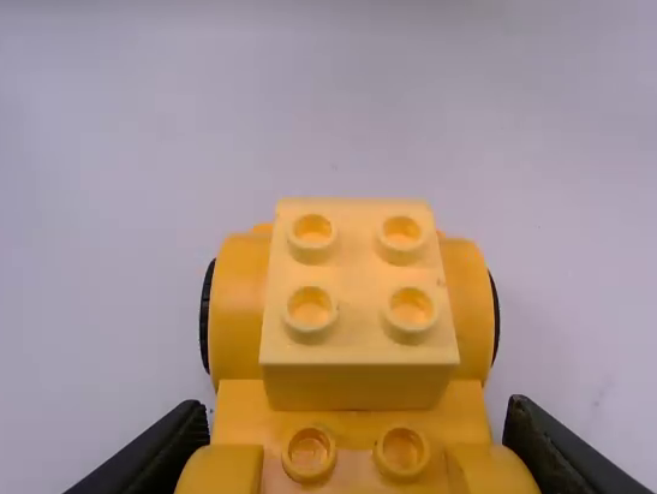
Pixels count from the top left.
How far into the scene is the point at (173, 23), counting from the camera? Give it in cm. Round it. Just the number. 23
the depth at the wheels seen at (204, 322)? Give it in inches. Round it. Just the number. 4
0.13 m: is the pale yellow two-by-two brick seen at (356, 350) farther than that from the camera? no
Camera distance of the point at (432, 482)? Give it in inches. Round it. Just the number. 3
